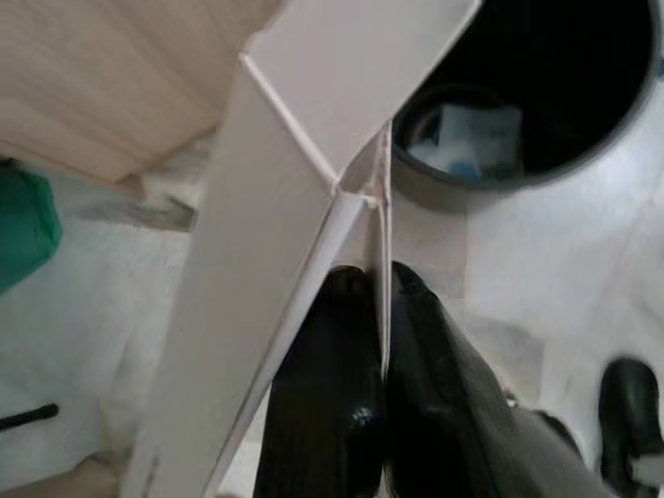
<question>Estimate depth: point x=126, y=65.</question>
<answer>around 48.3 cm</answer>
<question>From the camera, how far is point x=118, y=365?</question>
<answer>around 80.4 cm</answer>
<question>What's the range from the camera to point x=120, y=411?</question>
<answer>around 80.2 cm</answer>
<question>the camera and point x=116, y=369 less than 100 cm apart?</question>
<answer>yes</answer>
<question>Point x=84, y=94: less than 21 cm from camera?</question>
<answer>no</answer>
